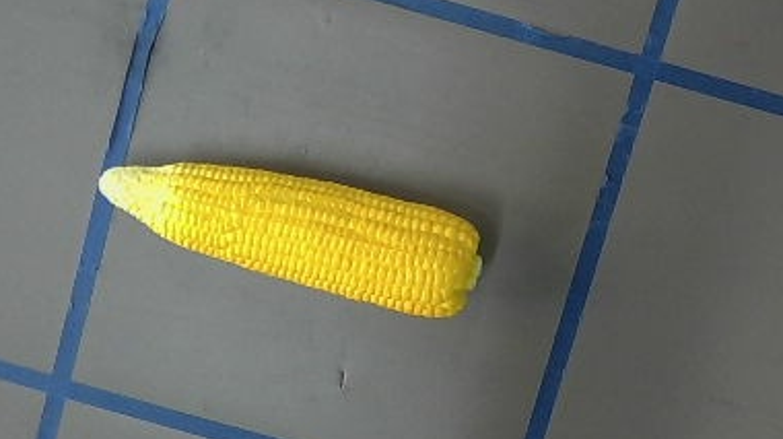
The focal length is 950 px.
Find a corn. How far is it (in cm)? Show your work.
Location: (367, 246)
Edges: (99, 180), (479, 275)
Apparent span = sqrt((479 - 99)^2 + (275 - 180)^2) = 392 px
Real span: about 18.7 cm
Distance = focal length * real span / apparent span = 950 * 18.7 / 392 = 45.3 cm
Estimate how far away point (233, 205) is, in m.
0.436
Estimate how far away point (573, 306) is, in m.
0.480
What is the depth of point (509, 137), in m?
0.472
